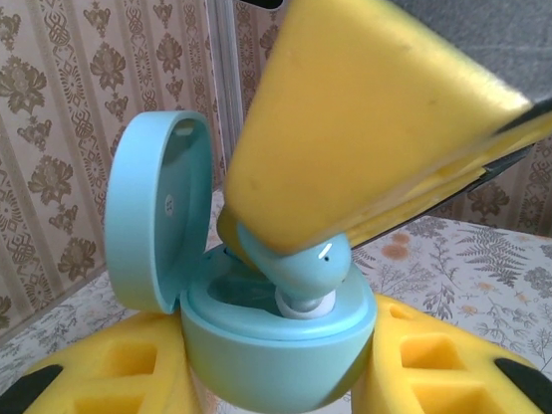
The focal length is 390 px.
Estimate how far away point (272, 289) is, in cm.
7.3
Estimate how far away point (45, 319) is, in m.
0.519
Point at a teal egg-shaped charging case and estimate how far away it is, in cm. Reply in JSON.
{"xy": [267, 362], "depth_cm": 6.1}
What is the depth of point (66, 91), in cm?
55.2
